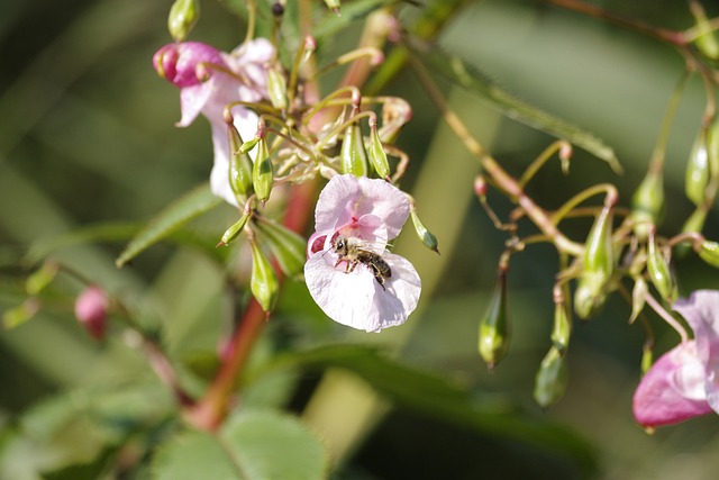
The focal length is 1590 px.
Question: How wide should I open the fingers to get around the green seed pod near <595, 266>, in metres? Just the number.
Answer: 0.006

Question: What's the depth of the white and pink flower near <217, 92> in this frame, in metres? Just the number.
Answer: 0.314

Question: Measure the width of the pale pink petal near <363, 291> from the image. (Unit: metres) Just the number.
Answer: 0.020

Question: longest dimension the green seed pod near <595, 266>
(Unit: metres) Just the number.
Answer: 0.022

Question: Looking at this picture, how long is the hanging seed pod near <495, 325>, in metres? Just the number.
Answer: 0.020

